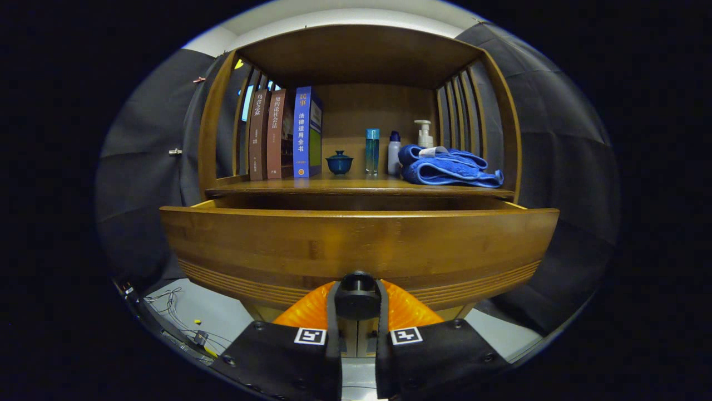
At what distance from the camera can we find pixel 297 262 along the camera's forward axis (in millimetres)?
142

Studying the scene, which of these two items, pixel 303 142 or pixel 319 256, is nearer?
pixel 319 256

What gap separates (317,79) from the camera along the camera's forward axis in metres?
0.426

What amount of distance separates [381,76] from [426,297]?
2.015ft

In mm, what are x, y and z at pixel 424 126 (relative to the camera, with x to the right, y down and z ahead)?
(174, -258, 436)

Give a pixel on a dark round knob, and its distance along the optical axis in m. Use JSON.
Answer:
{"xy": [357, 296], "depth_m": 0.107}

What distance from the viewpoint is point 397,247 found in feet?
0.455

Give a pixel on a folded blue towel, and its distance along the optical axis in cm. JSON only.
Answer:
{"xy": [450, 165], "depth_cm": 26.3}

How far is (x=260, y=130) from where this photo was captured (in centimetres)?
33.8

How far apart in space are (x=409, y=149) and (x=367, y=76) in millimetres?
372

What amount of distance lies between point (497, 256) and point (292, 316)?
0.193m

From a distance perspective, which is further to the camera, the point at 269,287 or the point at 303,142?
the point at 303,142

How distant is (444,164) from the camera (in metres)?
0.264

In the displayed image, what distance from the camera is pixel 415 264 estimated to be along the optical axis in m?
0.143

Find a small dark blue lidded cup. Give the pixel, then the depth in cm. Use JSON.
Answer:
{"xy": [339, 162], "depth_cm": 42.3}

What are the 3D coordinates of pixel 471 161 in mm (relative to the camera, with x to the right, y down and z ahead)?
(199, -96, 276)

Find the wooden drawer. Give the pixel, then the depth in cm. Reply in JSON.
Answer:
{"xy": [356, 245], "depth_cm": 13.8}

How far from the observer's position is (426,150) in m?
0.280

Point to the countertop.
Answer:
(356, 186)

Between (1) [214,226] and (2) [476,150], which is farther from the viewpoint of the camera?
(2) [476,150]

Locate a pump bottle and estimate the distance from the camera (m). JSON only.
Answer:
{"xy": [424, 133], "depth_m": 0.447}

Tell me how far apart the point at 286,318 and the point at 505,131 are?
1.325ft

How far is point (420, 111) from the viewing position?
0.513 meters
